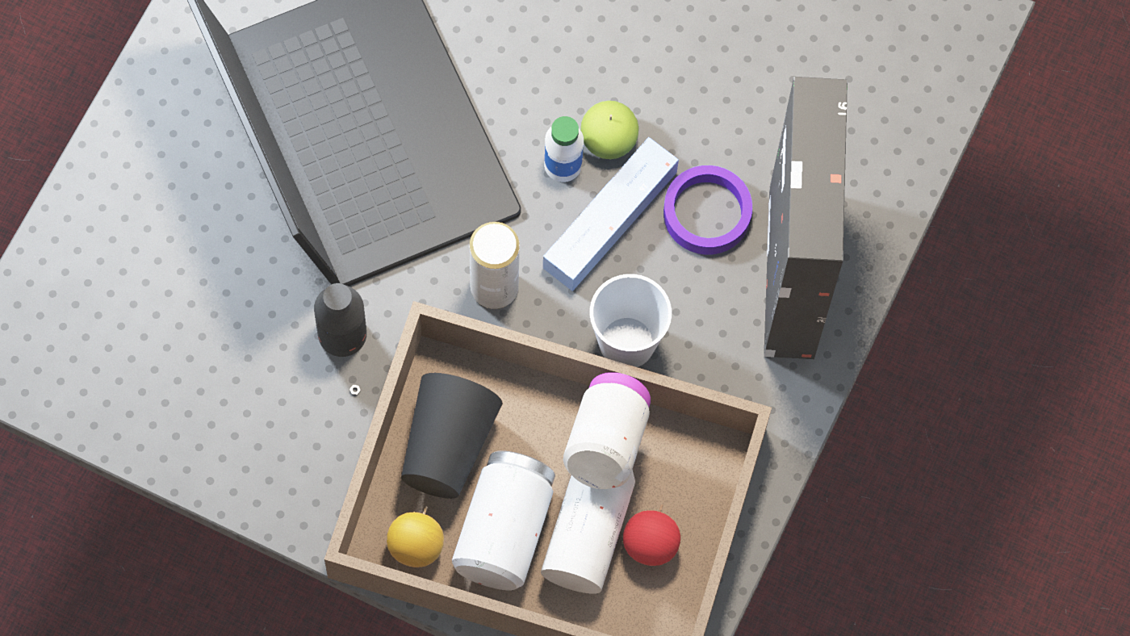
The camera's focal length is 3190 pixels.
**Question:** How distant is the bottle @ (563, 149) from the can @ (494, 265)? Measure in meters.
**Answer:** approximately 0.18m

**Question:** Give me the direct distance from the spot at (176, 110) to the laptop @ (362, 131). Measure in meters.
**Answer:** approximately 0.21m

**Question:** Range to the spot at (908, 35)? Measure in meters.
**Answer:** approximately 3.62m

